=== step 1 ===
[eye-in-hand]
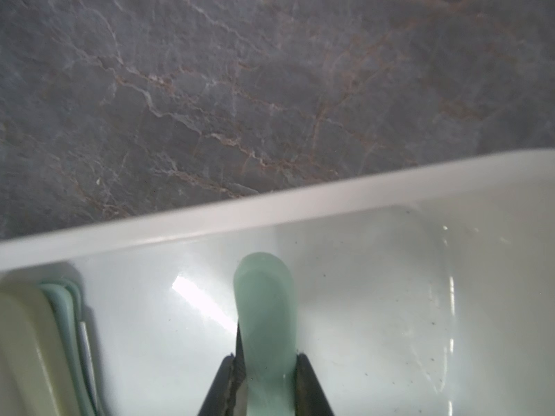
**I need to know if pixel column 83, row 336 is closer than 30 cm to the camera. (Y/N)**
Y

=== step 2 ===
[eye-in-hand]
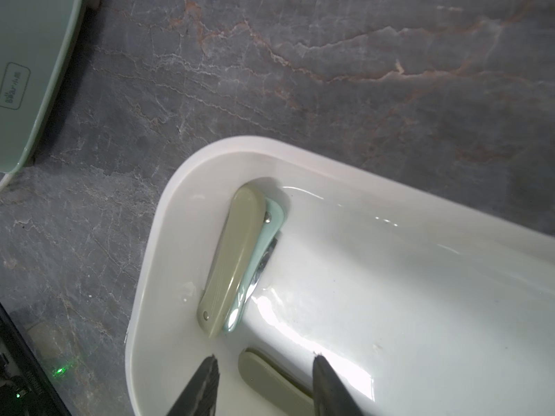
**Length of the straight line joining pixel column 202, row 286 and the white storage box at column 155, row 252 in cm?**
about 5.3 cm

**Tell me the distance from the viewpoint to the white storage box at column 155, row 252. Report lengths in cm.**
about 11.7 cm

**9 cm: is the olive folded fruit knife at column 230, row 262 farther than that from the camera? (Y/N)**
Y

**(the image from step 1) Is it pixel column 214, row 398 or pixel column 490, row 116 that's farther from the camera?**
pixel column 490, row 116

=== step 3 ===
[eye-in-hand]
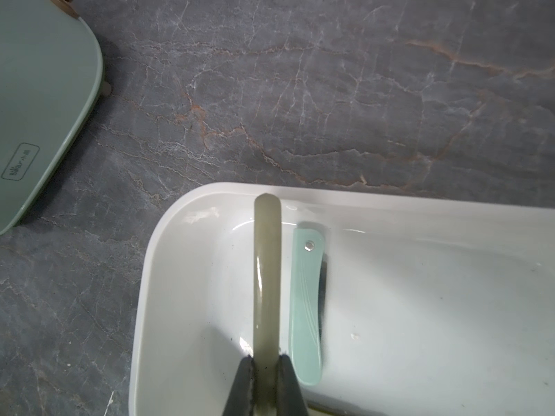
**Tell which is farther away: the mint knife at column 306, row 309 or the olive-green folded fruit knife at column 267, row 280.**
the mint knife

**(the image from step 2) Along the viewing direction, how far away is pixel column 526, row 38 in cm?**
about 11.1 cm

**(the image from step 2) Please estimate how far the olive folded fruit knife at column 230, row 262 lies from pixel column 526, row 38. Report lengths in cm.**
about 18.0 cm

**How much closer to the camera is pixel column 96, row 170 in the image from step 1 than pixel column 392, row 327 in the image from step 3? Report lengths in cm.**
4.9 cm

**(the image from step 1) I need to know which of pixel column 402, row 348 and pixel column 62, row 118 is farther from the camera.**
pixel column 402, row 348

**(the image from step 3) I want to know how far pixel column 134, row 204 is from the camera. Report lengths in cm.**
about 21.3 cm

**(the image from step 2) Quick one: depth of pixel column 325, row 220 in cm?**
about 14.5 cm

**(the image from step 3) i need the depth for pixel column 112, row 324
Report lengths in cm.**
about 21.2 cm

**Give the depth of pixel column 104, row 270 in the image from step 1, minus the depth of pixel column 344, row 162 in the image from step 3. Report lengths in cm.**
-5.7 cm

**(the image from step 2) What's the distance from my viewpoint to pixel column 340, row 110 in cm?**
about 13.9 cm

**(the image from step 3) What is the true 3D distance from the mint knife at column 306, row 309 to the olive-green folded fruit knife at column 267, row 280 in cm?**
about 9.5 cm

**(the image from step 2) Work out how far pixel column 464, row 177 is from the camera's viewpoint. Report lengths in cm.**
about 12.2 cm

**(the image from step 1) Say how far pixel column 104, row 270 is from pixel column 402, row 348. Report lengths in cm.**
about 15.8 cm

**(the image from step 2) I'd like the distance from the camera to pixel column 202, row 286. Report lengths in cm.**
about 16.0 cm

